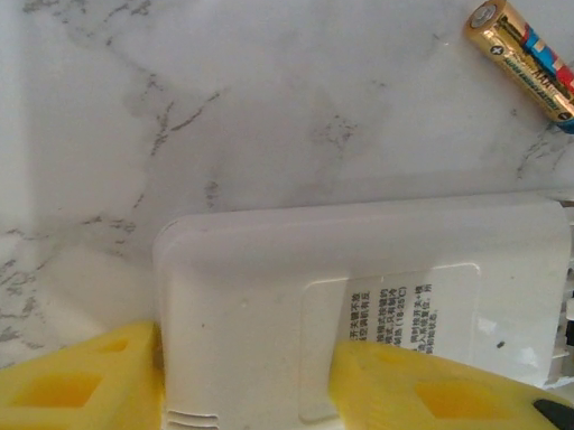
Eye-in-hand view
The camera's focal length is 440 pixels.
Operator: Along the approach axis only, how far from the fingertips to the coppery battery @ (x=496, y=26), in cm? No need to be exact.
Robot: Looks like 3 centimetres.
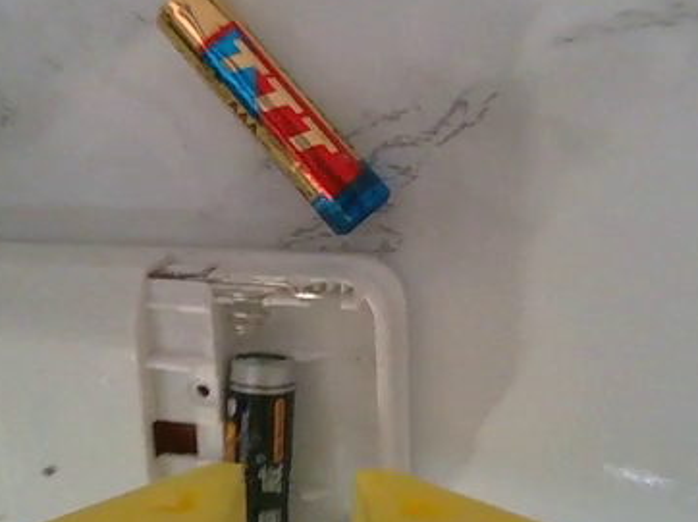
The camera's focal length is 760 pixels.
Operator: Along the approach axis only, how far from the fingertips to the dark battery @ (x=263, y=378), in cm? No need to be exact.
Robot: Looks like 2 centimetres.
